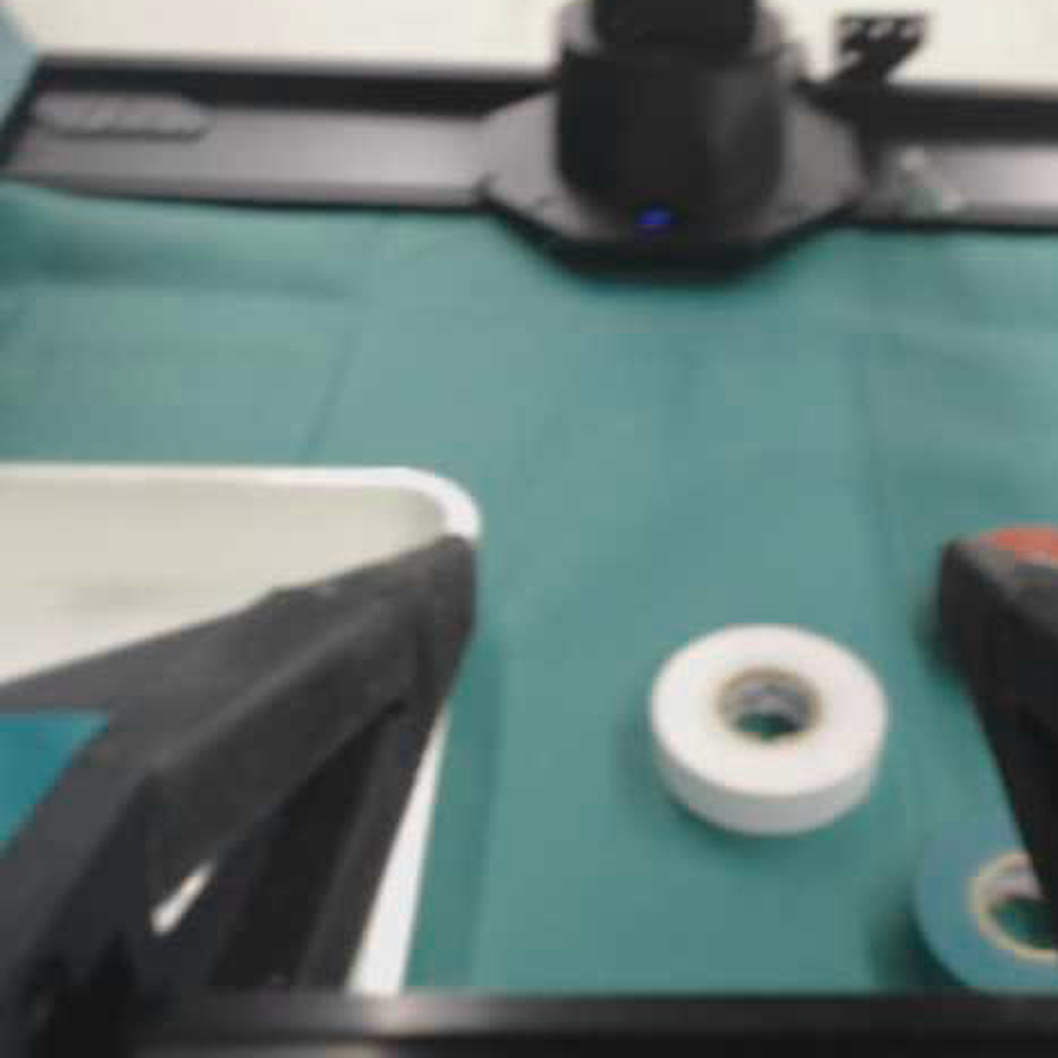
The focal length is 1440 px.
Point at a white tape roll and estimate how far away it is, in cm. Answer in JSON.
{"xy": [766, 717], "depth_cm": 50.3}
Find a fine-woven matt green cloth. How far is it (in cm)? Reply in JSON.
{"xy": [757, 447], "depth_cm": 63.0}
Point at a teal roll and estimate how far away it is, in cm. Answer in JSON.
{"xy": [979, 905], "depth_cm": 42.1}
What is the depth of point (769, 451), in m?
0.628
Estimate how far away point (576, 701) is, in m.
0.505
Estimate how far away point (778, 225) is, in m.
0.753
